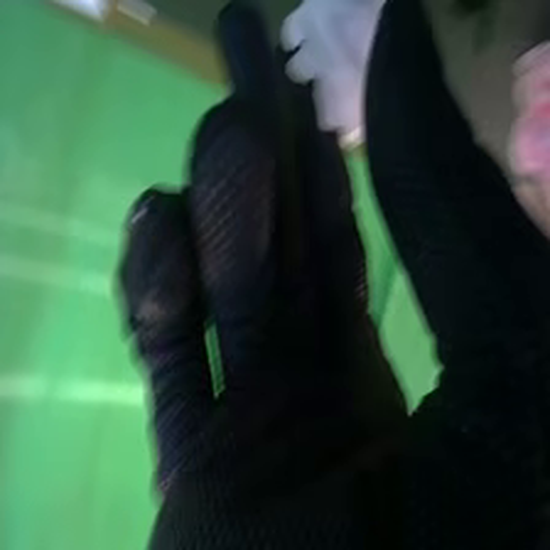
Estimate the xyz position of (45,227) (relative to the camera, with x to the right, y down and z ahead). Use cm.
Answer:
(-52.5, -5.8, 62.1)

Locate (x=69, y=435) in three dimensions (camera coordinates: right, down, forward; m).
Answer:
(-0.506, 0.224, 0.670)

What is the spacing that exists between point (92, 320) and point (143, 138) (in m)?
0.275

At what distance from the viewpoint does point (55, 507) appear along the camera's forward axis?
0.674 meters

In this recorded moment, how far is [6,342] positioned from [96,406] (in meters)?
0.196

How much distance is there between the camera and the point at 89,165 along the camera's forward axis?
0.639 meters

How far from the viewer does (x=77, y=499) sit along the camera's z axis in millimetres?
694

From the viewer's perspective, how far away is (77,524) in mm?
695

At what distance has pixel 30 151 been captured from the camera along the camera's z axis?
0.610m

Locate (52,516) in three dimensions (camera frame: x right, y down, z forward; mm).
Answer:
(-551, 337, 674)

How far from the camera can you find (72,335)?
2.131 ft

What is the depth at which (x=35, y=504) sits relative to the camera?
0.658m

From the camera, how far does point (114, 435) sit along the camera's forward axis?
70.8cm

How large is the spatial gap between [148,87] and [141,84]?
1.6cm

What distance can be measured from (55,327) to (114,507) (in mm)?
302

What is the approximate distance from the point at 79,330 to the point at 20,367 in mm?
123

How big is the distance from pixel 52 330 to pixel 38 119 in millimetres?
267

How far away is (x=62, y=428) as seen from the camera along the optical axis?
66.3 centimetres
